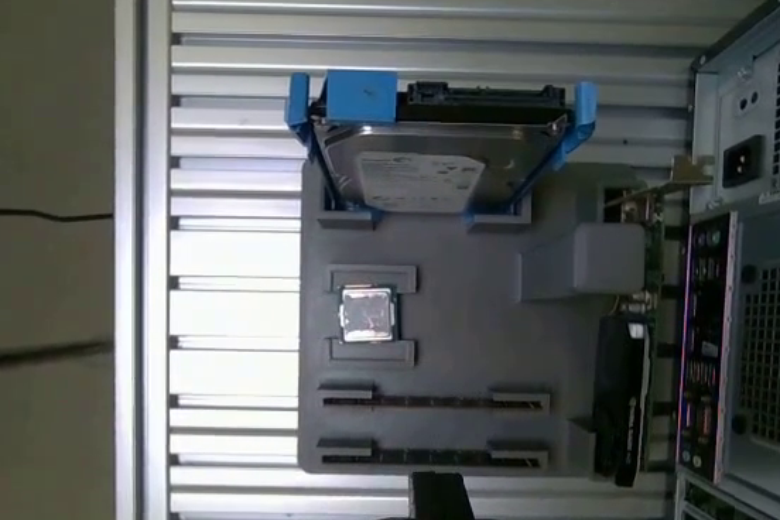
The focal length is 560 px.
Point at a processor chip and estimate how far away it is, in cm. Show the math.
Position in the image: (365, 307)
Endpoints: (339, 314), (394, 314)
Apparent size = 394 − 339 = 55 px
True size ≈ 3.4 cm
Depth = focal length × true size ÷ apparent size = 560 × 3.4 ÷ 55 = 34.6 cm
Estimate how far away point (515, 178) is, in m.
0.273
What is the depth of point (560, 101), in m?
0.212
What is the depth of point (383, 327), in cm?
35.1
